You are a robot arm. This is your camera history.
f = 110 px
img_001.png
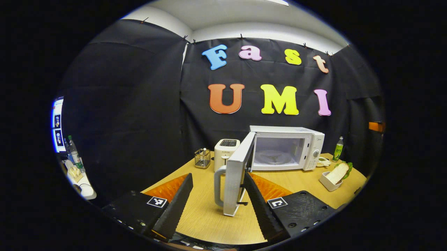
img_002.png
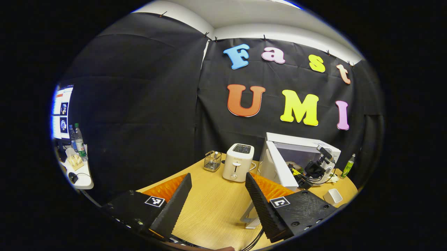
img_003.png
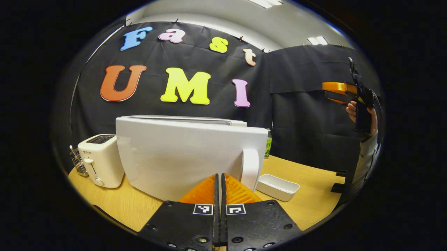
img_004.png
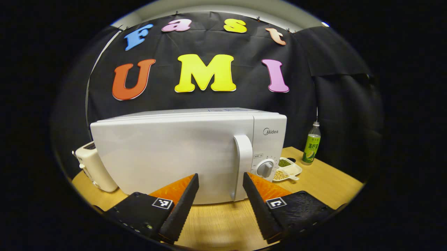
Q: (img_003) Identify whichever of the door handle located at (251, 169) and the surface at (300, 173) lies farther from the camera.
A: That's the surface at (300, 173).
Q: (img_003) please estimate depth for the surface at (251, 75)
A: It's roughly 93.3 cm from the lens.
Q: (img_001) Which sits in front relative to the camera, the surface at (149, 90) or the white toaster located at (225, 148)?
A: The white toaster located at (225, 148), it seems.
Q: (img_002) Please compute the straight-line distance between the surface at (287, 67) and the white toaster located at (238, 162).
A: 93.3 cm
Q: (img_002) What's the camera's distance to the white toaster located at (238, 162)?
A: Around 43.5 cm.
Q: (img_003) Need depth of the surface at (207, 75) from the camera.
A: The camera is 74.0 cm from the surface at (207, 75).
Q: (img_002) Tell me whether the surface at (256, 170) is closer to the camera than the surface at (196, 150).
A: yes
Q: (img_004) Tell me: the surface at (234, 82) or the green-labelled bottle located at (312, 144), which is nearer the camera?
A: The green-labelled bottle located at (312, 144) sits closer.
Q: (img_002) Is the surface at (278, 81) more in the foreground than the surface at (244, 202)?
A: no
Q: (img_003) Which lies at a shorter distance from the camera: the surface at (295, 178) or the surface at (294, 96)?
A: The surface at (295, 178) is closest.
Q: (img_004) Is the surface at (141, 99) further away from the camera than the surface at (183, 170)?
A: yes
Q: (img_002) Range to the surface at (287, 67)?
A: Maybe 70.8 cm.
